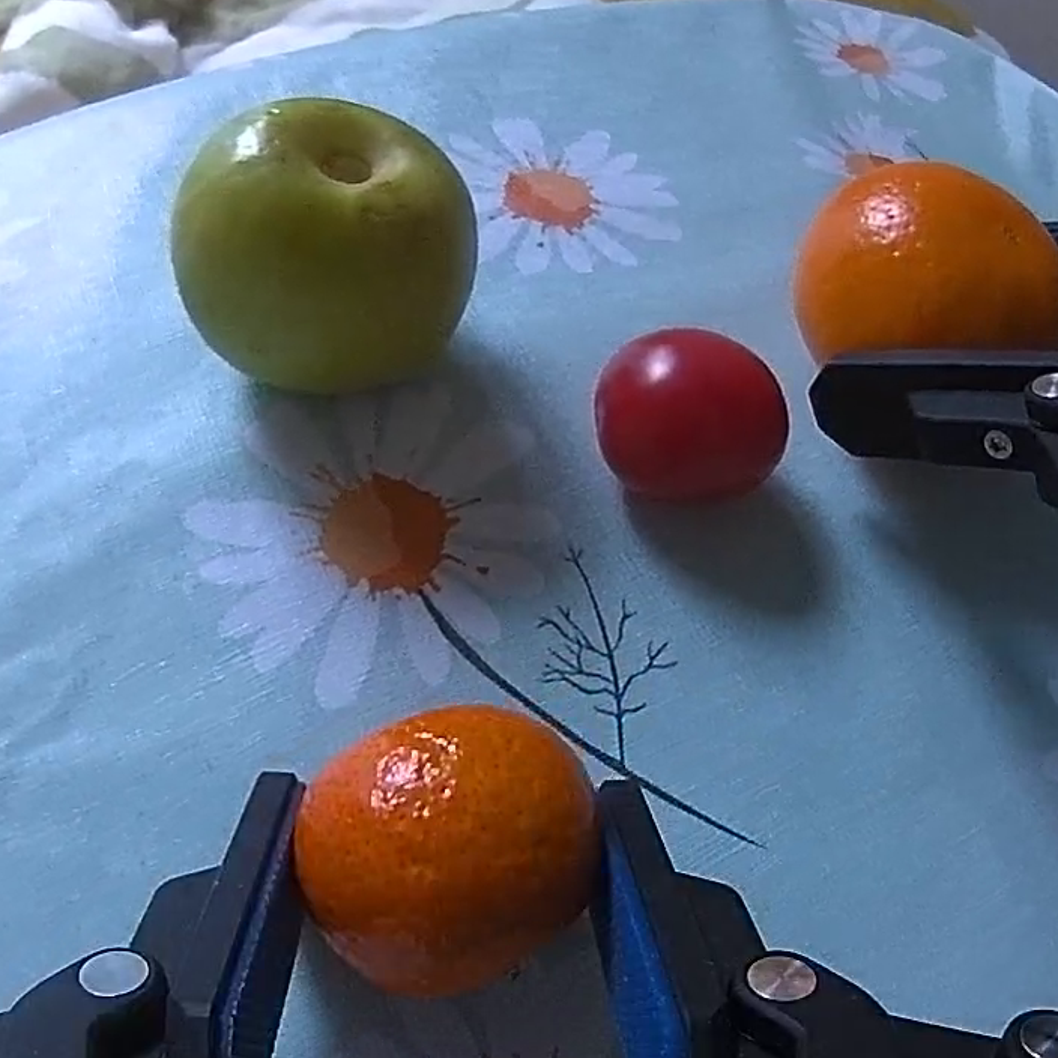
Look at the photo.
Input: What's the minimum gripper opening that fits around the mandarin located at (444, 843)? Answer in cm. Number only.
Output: 3.6
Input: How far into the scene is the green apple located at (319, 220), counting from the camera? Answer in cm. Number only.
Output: 13.0
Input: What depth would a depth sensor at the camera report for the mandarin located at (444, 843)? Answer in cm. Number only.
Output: 9.6
